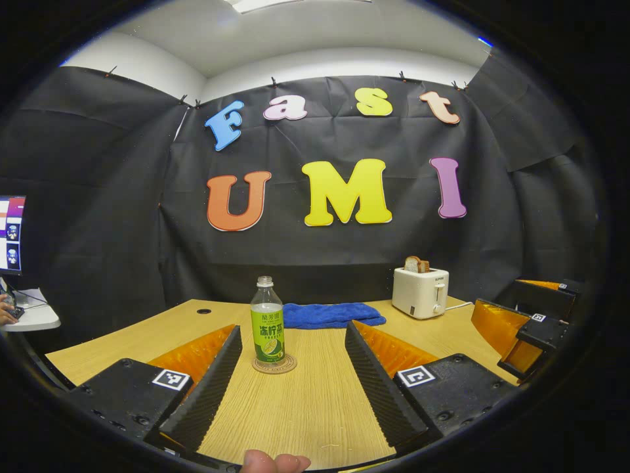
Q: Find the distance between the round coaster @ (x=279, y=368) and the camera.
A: 310 millimeters
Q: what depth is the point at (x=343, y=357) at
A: 364 millimeters
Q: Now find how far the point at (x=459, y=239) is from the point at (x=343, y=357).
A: 701 millimeters
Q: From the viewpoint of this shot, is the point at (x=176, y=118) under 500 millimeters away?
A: no
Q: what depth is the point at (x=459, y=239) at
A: 721 millimeters
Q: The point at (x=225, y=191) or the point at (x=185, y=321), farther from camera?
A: the point at (x=225, y=191)
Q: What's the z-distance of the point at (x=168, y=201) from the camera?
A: 805 millimeters
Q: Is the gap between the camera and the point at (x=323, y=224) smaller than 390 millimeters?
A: no
